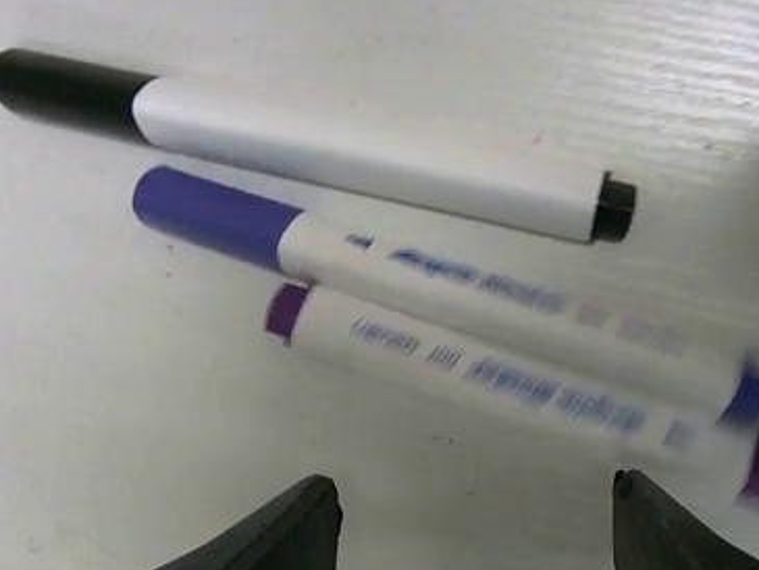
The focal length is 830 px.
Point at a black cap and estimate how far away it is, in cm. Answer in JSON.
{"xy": [90, 96], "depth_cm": 15.0}
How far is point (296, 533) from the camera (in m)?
0.12
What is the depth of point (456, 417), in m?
0.16
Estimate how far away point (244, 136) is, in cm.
14.9
